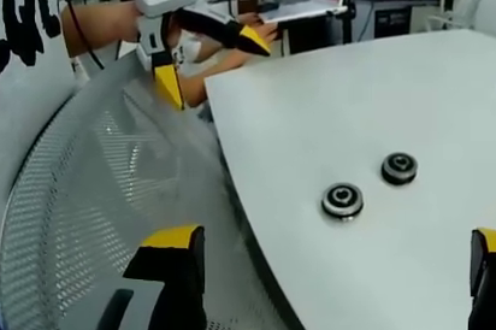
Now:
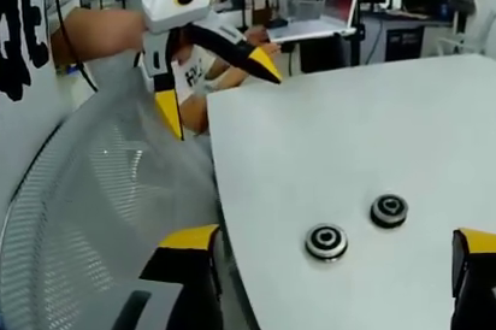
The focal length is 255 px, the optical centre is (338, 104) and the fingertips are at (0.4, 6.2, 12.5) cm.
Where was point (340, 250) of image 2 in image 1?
[356, 208]
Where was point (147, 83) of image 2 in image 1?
[144, 63]
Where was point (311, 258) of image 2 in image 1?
[328, 217]
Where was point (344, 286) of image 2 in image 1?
[363, 244]
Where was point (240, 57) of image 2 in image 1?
[231, 35]
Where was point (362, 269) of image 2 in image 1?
[379, 226]
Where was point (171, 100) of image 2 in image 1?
[170, 73]
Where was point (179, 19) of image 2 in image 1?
[174, 3]
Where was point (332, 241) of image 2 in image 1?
[349, 199]
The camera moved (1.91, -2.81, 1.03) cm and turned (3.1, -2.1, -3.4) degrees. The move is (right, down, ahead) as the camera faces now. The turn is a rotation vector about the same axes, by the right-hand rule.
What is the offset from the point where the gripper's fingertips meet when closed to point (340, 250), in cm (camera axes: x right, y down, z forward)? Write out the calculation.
Match in image 1: (356, 208)
Lens distortion: too large to triangulate
Depth: about 22.3 cm
Right of the camera: about 0.2 cm
Down from the camera: about 14.5 cm
From the fingertips = (right, down, depth) - fingertips = (0.2, 14.5, 22.3) - (0.4, 6.2, 12.5) = (-0.2, 8.3, 9.8) cm
Between the fingers? no
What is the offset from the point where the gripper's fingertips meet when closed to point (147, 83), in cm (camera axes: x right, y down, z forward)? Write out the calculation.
Match in image 1: (144, 63)
Lens distortion: too large to triangulate
Depth: about 20.2 cm
Right of the camera: about -19.0 cm
Down from the camera: about -2.0 cm
From the fingertips = (right, down, depth) - fingertips = (-19.0, -2.0, 20.2) - (0.4, 6.2, 12.5) = (-19.4, -8.2, 7.7) cm
Between the fingers? no
